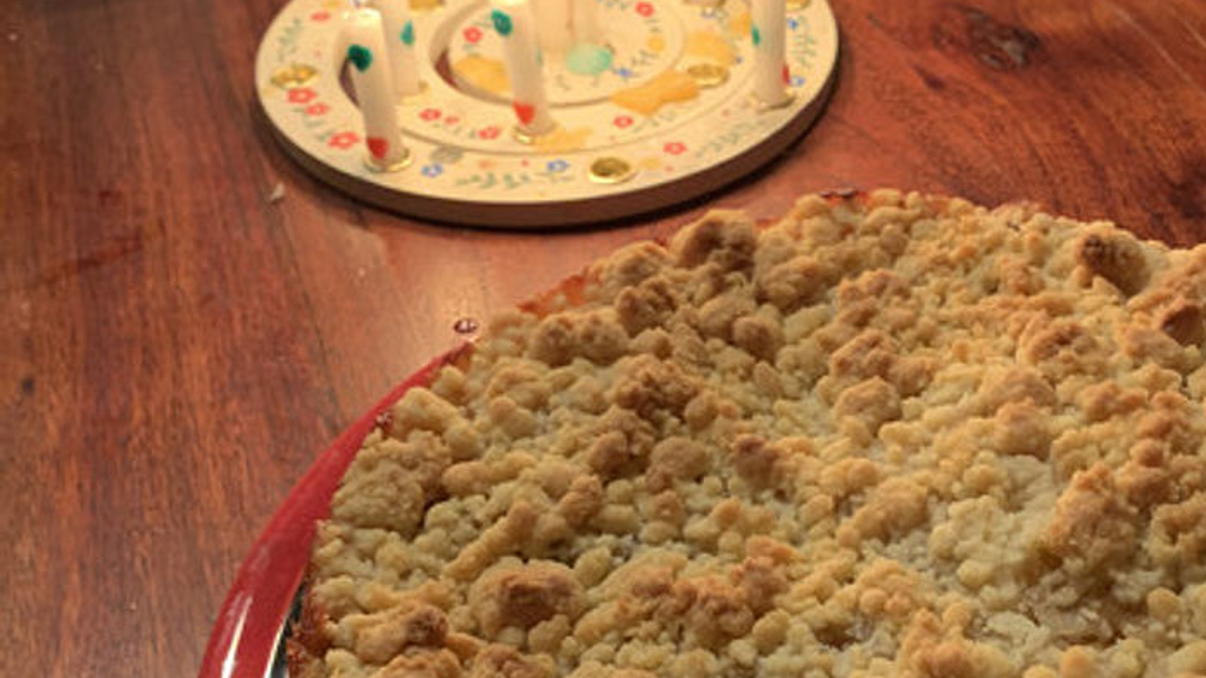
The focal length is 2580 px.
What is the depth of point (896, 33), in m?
0.873
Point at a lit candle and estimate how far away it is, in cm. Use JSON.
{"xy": [397, 26], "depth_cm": 82.8}
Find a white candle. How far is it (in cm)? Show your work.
Location: (373, 85)
Edges: (356, 9), (390, 168)
Apparent size = √((390 - 356)² + (168 - 9)²) = 163 px
Actual size ≈ 5.0 cm
Depth = focal length · actual size / apparent size = 2580 · 5.0 / 163 = 79.1 cm
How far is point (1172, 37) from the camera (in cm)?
87.0
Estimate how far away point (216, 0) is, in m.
0.893
